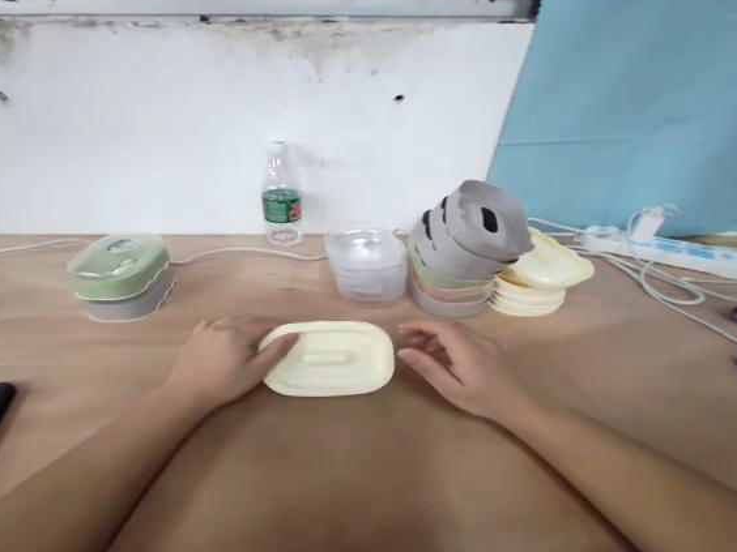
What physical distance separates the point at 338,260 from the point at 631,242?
1.634ft

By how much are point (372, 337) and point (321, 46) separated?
0.492 m

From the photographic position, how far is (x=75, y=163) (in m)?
0.593

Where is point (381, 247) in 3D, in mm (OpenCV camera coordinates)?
(15, -53, 567)

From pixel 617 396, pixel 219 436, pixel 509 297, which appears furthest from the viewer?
pixel 509 297

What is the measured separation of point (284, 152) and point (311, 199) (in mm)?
122

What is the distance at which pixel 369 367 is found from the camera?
423 mm

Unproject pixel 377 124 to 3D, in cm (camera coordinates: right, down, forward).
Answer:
(1.2, -30.1, 60.6)

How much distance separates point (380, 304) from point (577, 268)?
247 mm

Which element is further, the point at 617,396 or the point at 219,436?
the point at 617,396

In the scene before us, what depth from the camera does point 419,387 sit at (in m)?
0.435

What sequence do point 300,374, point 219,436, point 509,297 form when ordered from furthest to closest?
point 509,297
point 300,374
point 219,436

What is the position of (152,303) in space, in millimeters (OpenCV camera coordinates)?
(-287, 49, 522)

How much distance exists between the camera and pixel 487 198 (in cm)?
49.7

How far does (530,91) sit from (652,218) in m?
0.338

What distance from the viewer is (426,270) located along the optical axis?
0.497m

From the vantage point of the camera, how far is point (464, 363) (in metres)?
0.371

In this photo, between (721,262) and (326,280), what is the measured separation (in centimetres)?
60.7

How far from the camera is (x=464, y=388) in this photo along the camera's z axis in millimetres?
376

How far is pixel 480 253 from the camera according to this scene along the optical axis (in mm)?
439

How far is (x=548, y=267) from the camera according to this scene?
0.539 m

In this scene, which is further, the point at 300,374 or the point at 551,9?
the point at 551,9
